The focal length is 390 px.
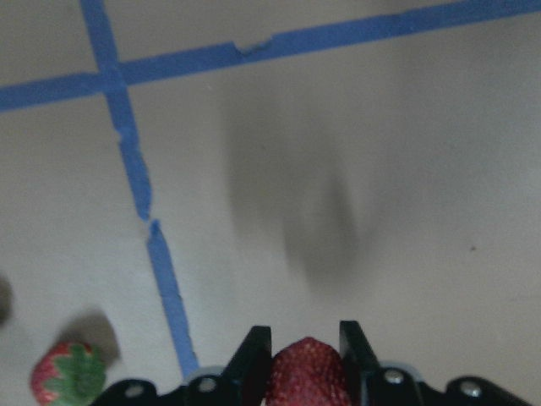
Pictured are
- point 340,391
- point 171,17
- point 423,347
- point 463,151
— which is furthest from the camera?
point 423,347

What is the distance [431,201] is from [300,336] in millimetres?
94

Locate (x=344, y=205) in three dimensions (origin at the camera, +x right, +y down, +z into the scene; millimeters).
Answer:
(35, 0, 188)

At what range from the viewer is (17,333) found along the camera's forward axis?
0.630 feet

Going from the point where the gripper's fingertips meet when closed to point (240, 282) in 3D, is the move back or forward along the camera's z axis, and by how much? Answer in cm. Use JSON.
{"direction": "forward", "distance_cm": 3.3}

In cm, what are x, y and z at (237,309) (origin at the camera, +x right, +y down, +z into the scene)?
(-1.7, 5.2, 19.7)

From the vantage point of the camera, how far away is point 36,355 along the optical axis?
0.196 m

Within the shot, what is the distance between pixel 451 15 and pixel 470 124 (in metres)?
0.049

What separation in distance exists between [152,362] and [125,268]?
2.06 inches

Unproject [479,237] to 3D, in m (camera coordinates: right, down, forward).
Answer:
(0.104, 0.016, 0.196)

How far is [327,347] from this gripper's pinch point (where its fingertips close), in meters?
0.024

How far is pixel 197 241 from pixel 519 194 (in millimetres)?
158

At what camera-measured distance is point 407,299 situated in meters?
0.201

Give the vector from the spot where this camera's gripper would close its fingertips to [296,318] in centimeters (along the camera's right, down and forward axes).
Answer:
(0.0, 0.0, 3.9)

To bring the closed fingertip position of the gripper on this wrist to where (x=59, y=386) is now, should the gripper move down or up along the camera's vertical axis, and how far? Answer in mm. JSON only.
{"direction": "down", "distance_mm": 23}

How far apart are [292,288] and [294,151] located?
68 mm

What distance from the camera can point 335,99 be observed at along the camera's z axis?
0.176 m

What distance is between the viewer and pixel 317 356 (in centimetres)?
13.4

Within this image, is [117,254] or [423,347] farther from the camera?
[423,347]

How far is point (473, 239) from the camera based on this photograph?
0.643 ft

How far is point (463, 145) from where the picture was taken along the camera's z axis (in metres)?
0.185

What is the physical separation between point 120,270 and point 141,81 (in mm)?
88

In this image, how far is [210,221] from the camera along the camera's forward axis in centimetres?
18.5

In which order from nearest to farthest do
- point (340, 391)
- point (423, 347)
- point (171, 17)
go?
point (340, 391) < point (171, 17) < point (423, 347)

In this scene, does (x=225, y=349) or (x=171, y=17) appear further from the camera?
(x=225, y=349)

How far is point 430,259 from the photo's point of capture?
0.197 m
